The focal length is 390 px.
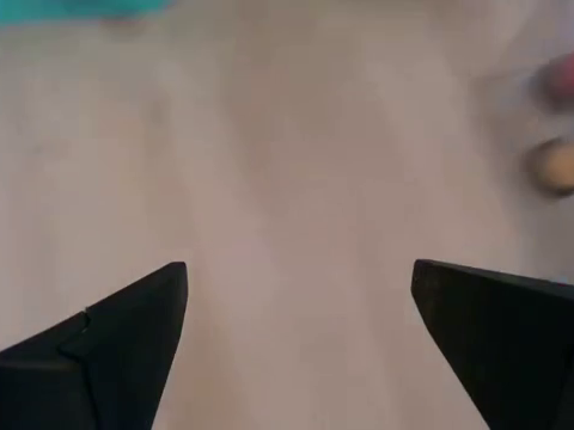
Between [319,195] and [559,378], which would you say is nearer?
[559,378]

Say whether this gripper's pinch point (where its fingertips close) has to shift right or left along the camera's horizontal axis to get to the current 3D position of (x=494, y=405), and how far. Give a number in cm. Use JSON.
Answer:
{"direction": "right", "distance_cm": 3.6}

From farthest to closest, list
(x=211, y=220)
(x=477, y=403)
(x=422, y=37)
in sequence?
(x=422, y=37) > (x=211, y=220) > (x=477, y=403)

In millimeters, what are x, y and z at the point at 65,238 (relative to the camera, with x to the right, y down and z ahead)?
(-148, 16, 252)

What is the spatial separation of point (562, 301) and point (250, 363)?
0.208 metres

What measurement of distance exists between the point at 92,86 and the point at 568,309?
309 millimetres

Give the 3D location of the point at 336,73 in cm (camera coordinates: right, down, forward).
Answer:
(3.9, -11.3, 31.1)

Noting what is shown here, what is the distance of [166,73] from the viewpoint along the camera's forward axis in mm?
292

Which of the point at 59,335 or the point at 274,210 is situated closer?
the point at 59,335

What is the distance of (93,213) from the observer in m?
0.259

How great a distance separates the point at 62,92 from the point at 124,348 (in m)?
0.274

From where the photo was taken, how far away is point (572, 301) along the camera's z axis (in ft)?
0.226

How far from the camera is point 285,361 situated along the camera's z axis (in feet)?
0.823

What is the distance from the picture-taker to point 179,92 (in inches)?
11.38

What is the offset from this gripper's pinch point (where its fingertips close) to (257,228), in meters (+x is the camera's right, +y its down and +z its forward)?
(-0.026, -0.009, 0.161)

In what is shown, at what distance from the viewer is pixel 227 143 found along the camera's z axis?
0.284 m

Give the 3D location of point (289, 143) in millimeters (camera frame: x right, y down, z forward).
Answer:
(2, -53, 290)

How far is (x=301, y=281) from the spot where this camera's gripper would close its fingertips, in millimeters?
158

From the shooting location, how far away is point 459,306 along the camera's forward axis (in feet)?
0.288

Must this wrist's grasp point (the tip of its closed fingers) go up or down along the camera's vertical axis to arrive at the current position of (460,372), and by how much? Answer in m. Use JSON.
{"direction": "down", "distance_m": 0.018}

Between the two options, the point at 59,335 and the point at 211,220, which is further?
the point at 211,220

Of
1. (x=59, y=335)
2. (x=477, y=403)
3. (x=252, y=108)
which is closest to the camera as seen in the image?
(x=59, y=335)

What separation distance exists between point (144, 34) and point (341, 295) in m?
0.249

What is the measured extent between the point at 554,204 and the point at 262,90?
241 millimetres

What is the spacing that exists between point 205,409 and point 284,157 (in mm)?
177

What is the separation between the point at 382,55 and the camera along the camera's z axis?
32.1 cm

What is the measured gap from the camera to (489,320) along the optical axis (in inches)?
3.09
